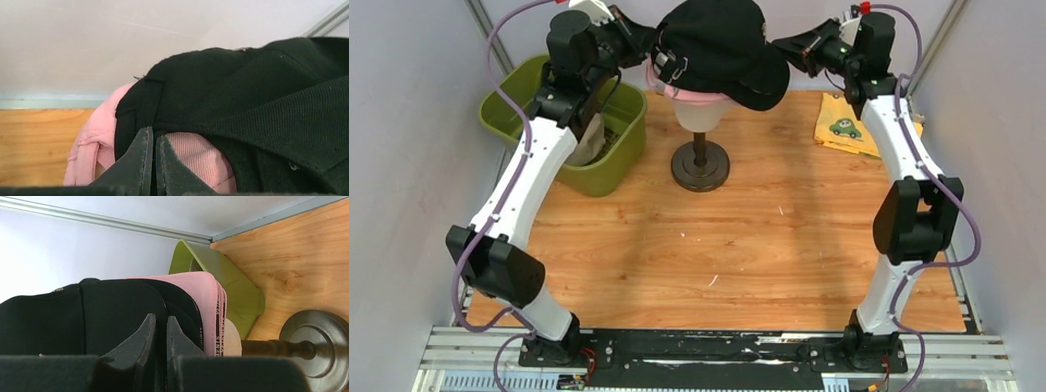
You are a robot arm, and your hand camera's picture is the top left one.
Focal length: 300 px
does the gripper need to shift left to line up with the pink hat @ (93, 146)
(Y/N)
Y.
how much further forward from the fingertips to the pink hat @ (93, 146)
Still 13 mm.
